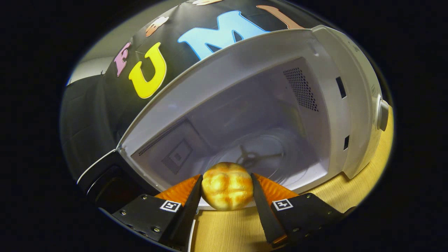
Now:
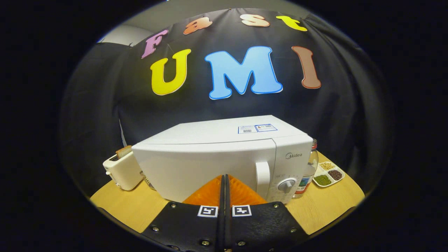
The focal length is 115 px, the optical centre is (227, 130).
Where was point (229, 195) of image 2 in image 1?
on the gripper
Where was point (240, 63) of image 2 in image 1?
[217, 29]
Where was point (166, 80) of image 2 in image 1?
[148, 80]
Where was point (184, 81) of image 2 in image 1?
[166, 69]
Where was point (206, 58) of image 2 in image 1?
[179, 40]
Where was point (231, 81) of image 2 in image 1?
[216, 45]
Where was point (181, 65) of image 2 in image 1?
[157, 59]
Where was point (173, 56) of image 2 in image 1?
[146, 56]
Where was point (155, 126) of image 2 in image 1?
hidden
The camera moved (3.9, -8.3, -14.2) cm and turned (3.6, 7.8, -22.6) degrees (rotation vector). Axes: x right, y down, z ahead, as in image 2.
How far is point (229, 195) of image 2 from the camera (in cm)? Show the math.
Same point in image 1: it moves with the camera, so can't triangulate
Depth: about 9.3 cm
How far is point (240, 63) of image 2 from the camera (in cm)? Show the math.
Same point in image 1: (217, 29)
Lens distortion: too large to triangulate
Depth: about 45.4 cm
